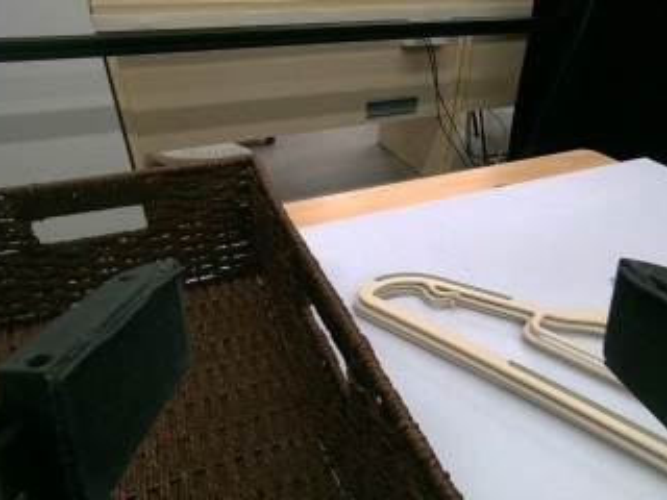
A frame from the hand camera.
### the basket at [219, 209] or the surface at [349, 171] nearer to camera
The basket at [219, 209].

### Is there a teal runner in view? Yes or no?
No.

